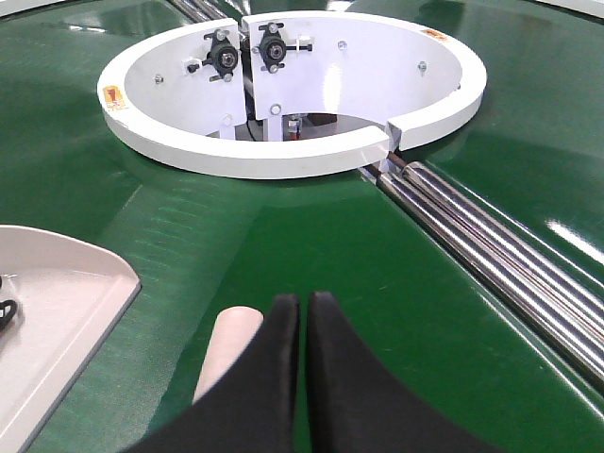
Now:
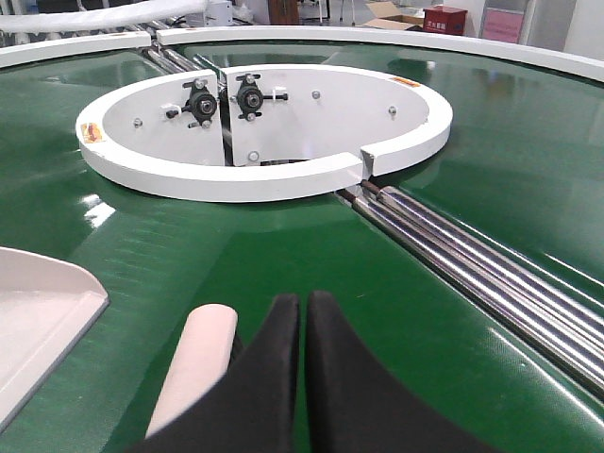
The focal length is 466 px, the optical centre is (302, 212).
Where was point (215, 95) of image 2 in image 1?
[237, 47]
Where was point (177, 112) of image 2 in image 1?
[198, 66]
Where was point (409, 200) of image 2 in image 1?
[436, 179]
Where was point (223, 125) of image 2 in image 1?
[244, 74]
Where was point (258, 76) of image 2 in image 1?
[281, 25]
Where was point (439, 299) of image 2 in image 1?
[461, 293]
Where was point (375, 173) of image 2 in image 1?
[402, 147]
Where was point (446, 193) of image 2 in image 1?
[475, 170]
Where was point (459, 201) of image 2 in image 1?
[487, 180]
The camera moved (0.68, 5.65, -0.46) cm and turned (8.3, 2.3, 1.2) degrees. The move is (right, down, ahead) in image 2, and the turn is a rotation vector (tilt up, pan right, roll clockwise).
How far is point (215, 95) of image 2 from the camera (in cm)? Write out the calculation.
In image 1: (237, 47)
Lens distortion: small
With the camera's turn undone = (237, 47) rotated by (-8.3, -2.3, -1.2) degrees = (218, 120)
Parallax in y = 120 - 95 = 25 px
Pixels from centre = 120 - 212 = -92 px
Depth = (focal length * move down - pixels from centre * move ahead) / parallax = (466 * 5.65 - (-92) * (-0.46)) / 25 = (2632.9 - 42.32) / 25 = 2590.58 / 25 = 103.6 cm
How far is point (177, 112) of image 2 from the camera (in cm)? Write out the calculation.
In image 1: (198, 66)
Lens distortion: small
With the camera's turn undone = (198, 66) rotated by (-8.3, -2.3, -1.2) degrees = (180, 139)
Parallax in y = 139 - 112 = 27 px
Pixels from centre = 139 - 212 = -73 px
Depth = (focal length * move down - pixels from centre * move ahead) / parallax = (466 * 5.65 - (-73) * (-0.46)) / 27 = (2632.9 - 33.58) / 27 = 2599.32 / 27 = 96.3 cm
